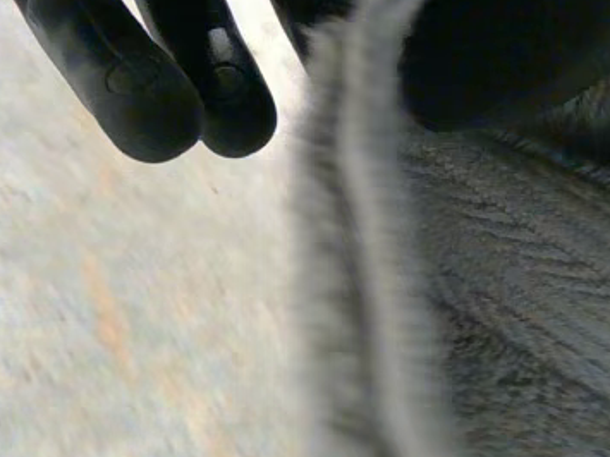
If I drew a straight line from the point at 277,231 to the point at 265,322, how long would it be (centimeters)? 8.0 cm.
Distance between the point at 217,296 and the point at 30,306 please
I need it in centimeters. 16.0 cm.
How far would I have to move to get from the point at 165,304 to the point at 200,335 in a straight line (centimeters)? 4.1 cm.
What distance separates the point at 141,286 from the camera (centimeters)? 59.4 cm.
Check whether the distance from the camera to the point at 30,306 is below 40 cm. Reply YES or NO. NO.
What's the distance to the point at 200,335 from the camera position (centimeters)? 57.7 cm.
